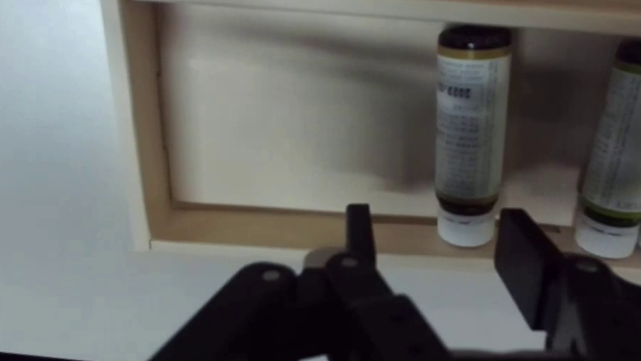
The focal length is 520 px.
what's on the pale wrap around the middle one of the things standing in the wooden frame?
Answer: printed text, upside down
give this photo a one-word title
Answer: bottles
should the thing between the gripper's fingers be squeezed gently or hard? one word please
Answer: gently
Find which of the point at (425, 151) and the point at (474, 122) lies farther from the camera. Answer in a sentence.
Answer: Looking at the point at (425, 151) and the point at (474, 122), the one further back is the point at (425, 151).
